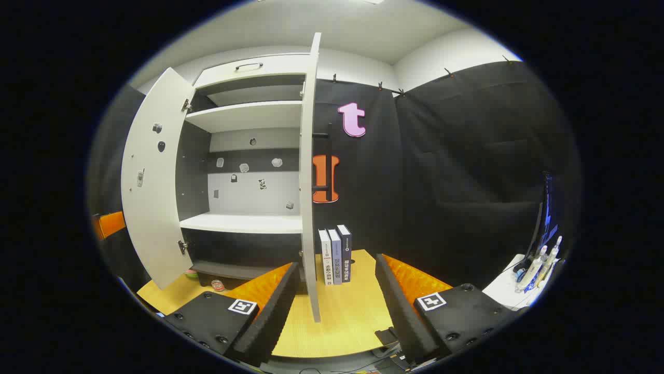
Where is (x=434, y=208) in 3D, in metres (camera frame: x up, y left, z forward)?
(-0.126, -0.659, 0.926)

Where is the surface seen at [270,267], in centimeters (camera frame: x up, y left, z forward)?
(-37.1, 27.1, 61.1)

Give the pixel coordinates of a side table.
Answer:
[511, 285]

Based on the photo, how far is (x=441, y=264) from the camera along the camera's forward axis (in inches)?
32.25

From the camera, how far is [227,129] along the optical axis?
67.4 centimetres

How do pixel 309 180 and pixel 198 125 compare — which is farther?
pixel 198 125

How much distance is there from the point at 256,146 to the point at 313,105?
0.635 m

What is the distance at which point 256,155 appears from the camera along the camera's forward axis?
0.764 m

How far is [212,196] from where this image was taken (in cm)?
69.0

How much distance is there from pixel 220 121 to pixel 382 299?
112.1 cm

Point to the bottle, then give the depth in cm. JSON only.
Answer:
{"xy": [218, 285], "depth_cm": 30.5}

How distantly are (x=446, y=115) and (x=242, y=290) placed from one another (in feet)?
4.091

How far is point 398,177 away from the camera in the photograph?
3.735 ft

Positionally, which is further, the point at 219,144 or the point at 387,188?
the point at 387,188

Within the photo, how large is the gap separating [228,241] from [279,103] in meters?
0.804

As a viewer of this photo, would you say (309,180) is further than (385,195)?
No

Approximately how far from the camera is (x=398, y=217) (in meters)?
1.150

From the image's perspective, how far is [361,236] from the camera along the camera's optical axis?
1113 mm

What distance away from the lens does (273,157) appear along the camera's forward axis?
78.6 centimetres
